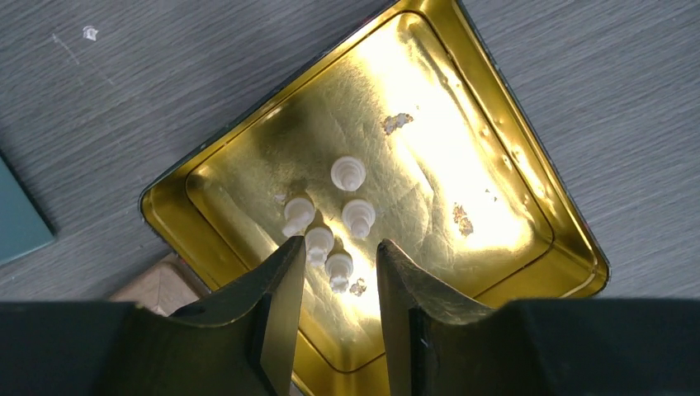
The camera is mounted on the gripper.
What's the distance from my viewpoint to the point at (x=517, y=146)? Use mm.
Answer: 197 mm
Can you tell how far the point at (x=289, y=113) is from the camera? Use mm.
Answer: 202 mm
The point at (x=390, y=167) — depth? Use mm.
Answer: 211 mm
